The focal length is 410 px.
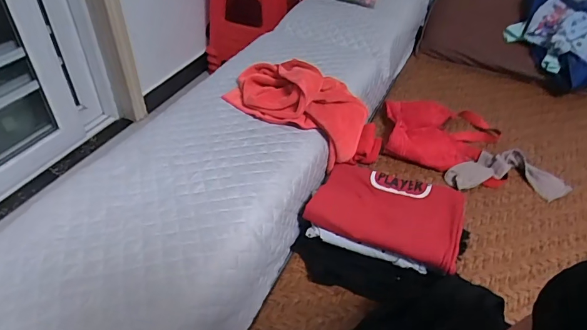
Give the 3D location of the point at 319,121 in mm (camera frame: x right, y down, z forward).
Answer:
(47, -79, 742)

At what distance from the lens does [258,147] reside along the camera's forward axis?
69.6 cm

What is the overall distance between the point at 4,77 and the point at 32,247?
0.99 meters

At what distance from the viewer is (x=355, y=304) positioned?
0.67 metres

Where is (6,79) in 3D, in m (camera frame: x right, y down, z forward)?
(-0.880, -0.264, 1.252)

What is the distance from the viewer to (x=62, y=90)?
140.8 centimetres

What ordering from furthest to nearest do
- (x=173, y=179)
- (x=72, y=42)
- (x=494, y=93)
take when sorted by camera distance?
(x=72, y=42)
(x=494, y=93)
(x=173, y=179)

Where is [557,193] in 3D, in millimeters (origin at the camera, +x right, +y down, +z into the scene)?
(561, 60, 866)

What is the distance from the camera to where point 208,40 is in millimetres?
1818

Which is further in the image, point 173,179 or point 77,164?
point 77,164

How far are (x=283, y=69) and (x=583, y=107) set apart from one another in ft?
3.02

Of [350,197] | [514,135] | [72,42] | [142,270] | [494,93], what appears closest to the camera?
[142,270]

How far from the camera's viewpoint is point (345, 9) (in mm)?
1128

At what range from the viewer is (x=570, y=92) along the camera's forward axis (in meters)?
1.18

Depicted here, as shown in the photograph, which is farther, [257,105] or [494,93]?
[494,93]

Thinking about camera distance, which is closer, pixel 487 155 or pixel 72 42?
pixel 487 155

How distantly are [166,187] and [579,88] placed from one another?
1164mm

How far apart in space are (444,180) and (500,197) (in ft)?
0.39

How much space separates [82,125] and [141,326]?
1.31m

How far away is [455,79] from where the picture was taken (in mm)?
1236

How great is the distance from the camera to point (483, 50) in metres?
1.30

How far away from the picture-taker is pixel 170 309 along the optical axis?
1.575 feet

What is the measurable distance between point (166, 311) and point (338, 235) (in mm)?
304
